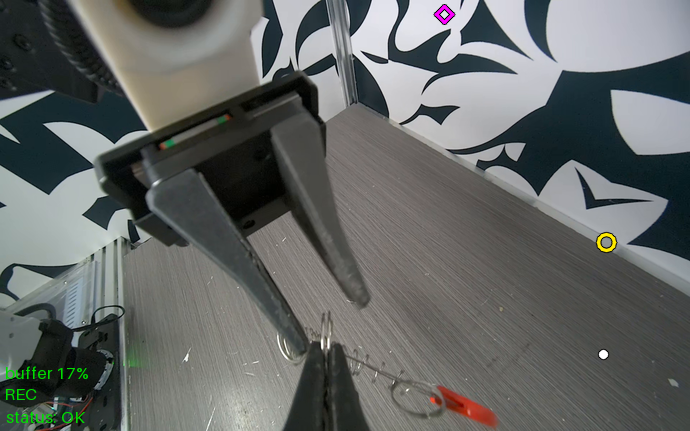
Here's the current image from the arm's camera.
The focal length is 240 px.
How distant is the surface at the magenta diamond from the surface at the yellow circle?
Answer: around 421 millimetres
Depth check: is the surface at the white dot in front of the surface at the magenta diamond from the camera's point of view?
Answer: yep
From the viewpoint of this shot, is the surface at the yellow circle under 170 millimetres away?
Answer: nope
